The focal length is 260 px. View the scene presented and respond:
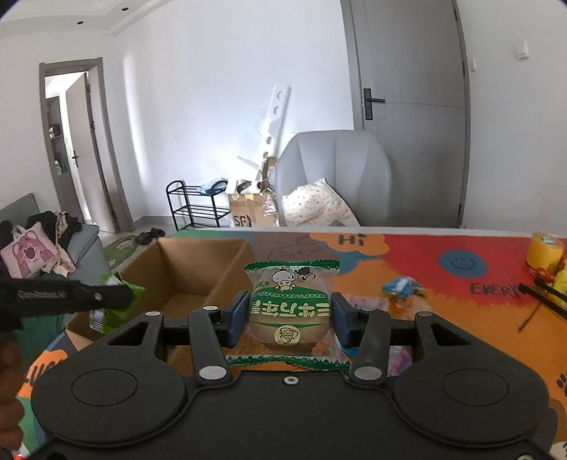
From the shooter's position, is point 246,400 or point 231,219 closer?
point 246,400

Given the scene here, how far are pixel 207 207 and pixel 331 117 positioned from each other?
133.1 centimetres

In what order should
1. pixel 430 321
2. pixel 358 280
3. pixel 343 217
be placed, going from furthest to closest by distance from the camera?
pixel 343 217 > pixel 358 280 > pixel 430 321

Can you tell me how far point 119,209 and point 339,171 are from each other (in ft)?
8.406

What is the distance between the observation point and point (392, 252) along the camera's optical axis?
0.452 metres

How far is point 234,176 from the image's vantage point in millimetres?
1898

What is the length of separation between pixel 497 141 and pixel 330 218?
111.1cm

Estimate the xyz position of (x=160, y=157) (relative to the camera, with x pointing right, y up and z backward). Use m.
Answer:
(-1.300, 0.760, -2.327)

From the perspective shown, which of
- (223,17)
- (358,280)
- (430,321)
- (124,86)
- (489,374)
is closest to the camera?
(489,374)

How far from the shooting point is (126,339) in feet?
0.229

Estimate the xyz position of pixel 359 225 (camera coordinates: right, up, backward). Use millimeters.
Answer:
(272, 31, -1027)

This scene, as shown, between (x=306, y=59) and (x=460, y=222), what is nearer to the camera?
(x=306, y=59)

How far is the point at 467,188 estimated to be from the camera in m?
1.634

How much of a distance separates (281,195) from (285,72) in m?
1.212

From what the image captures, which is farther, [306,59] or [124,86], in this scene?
[124,86]

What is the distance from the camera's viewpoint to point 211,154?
7.058ft

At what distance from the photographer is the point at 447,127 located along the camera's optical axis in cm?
153.4

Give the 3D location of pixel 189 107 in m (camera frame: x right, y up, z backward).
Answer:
(-0.883, 1.107, -2.004)

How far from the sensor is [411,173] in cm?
177.5

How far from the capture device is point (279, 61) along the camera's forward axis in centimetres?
165.7

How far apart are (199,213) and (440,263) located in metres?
2.341

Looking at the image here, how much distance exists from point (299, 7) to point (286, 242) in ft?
6.250

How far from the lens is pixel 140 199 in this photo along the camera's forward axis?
2.640 meters
